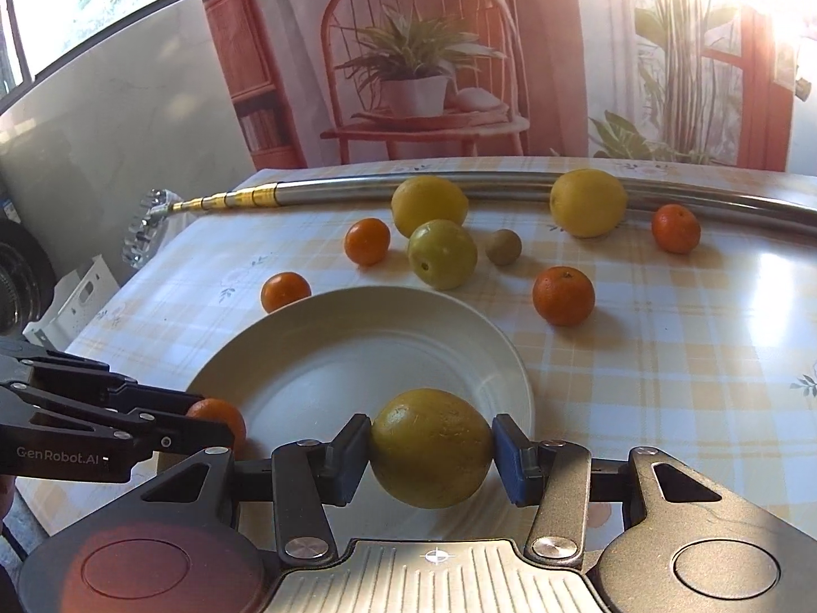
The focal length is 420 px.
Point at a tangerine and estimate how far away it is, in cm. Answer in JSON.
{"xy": [562, 291], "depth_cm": 23.4}
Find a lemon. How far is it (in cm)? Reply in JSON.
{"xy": [587, 202], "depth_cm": 28.7}
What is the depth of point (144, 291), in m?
0.396
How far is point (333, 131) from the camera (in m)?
0.866
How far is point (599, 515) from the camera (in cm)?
15.3
